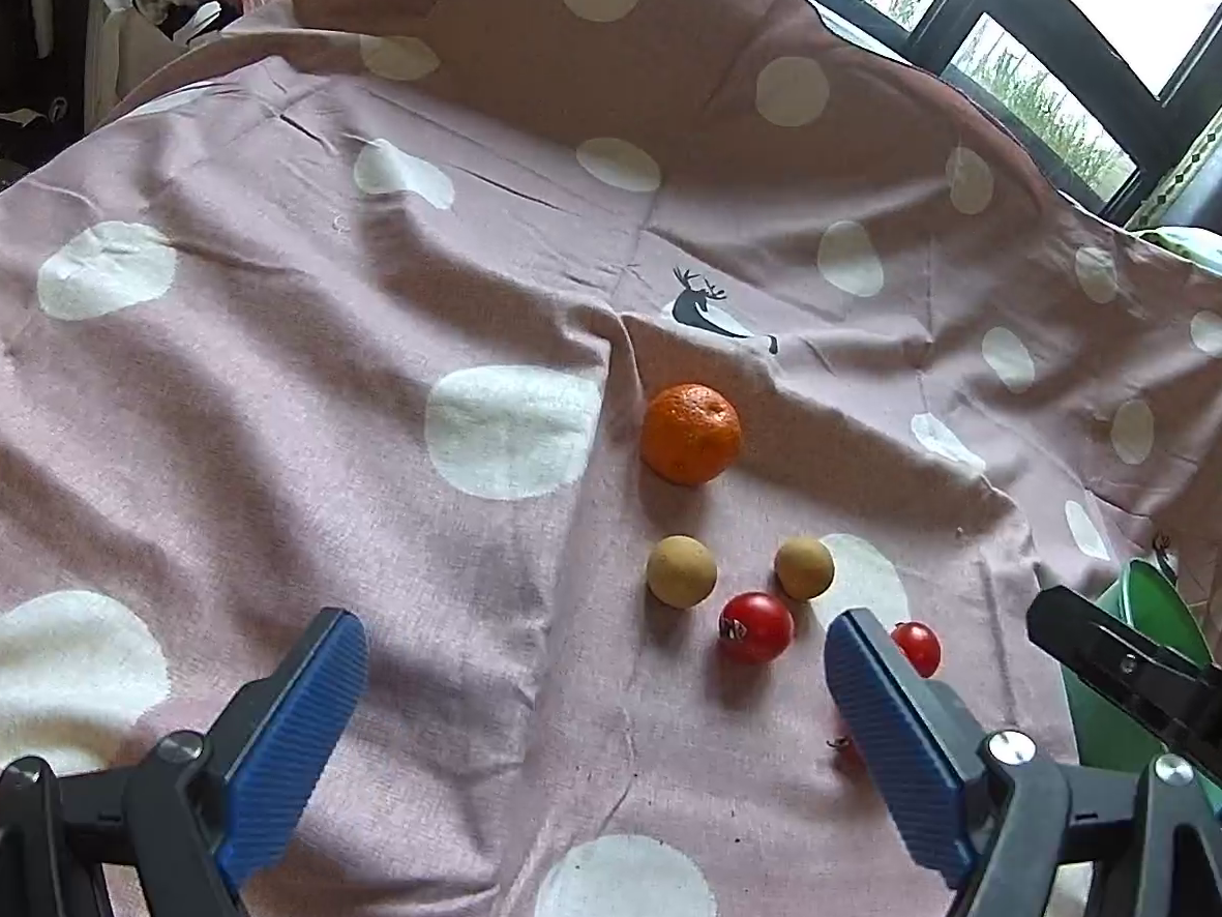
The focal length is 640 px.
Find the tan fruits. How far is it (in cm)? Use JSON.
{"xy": [683, 571], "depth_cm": 22.8}
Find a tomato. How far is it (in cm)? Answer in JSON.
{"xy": [755, 628], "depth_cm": 22.3}
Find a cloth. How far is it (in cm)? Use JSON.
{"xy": [187, 410], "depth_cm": 19.0}
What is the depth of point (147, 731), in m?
0.117
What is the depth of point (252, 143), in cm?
29.5
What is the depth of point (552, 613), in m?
0.181
